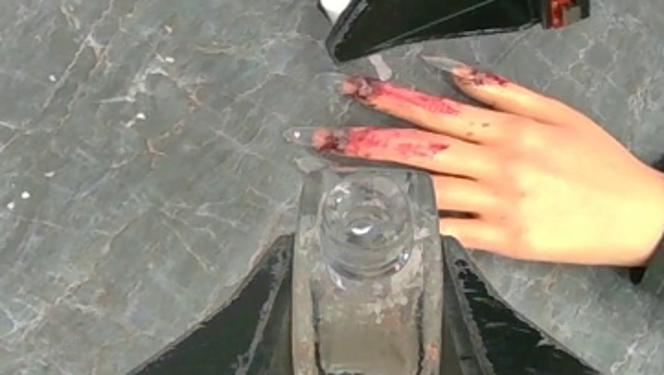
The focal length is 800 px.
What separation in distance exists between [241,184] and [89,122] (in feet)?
0.24

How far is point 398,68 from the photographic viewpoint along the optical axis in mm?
407

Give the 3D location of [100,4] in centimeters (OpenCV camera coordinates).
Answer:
(-11.0, -8.7, 38.1)

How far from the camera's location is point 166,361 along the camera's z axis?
0.09 metres

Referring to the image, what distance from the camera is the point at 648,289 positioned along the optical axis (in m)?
0.37

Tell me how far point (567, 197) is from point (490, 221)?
0.04m

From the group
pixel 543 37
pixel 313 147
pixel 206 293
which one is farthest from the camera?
pixel 543 37

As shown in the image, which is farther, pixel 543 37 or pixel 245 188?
pixel 543 37

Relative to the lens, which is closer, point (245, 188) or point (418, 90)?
point (245, 188)

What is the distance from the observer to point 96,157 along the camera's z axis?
0.36m

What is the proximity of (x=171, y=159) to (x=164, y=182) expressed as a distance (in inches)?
0.46

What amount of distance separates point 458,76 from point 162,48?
14.5cm

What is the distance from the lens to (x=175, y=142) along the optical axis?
1.225 feet

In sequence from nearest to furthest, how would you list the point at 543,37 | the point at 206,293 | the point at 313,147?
the point at 206,293 < the point at 313,147 < the point at 543,37

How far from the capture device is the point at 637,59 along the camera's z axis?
1.449 feet

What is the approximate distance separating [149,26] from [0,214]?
0.359 ft

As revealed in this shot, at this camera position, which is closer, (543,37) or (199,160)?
(199,160)

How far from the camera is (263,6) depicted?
15.73 inches

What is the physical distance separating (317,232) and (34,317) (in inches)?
9.94

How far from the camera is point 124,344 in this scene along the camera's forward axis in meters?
0.35

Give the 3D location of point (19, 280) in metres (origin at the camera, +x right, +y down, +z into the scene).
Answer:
(-0.131, 0.039, 0.345)

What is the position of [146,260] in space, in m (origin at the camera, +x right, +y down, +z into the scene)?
(-0.081, 0.032, 0.358)

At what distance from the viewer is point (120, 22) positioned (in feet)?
1.25
